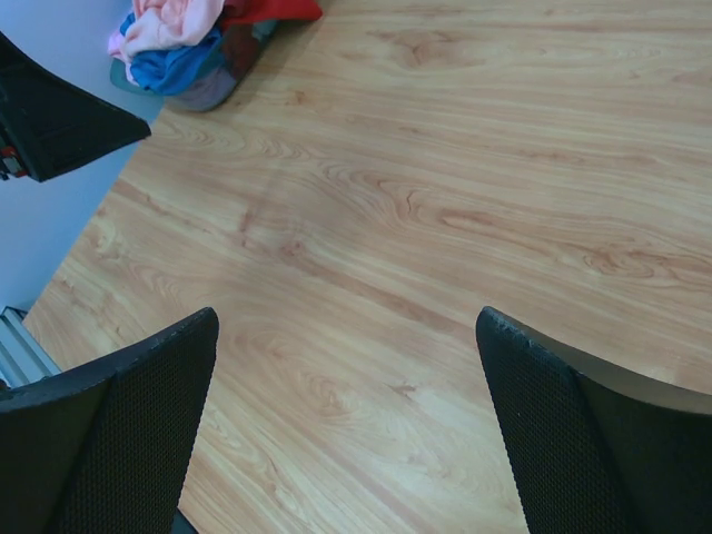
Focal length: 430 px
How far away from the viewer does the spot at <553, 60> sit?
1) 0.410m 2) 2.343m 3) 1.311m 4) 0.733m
1
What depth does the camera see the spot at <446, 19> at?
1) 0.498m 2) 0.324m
1
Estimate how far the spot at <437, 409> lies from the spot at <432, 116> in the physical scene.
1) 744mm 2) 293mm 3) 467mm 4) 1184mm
2
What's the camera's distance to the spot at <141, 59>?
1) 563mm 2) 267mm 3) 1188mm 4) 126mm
1
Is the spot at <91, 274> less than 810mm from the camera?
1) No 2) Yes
2
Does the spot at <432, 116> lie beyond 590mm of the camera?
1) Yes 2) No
2
